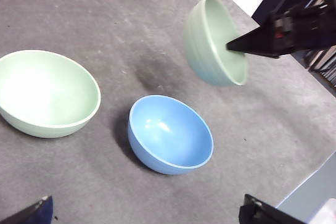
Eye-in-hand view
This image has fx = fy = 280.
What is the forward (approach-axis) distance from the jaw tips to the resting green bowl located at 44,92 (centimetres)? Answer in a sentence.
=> Measured along the approach axis, the fingertips are short of the resting green bowl located at 44,92 by 30.3cm.
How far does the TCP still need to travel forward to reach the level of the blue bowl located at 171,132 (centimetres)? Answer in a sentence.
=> The axial distance from the jaws to the blue bowl located at 171,132 is 33.6cm.
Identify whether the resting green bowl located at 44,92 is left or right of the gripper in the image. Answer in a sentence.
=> For alignment with the resting green bowl located at 44,92, the direction of travel is left.
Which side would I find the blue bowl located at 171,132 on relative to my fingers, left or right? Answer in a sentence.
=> Relative to the gripper, the blue bowl located at 171,132 is on the right.
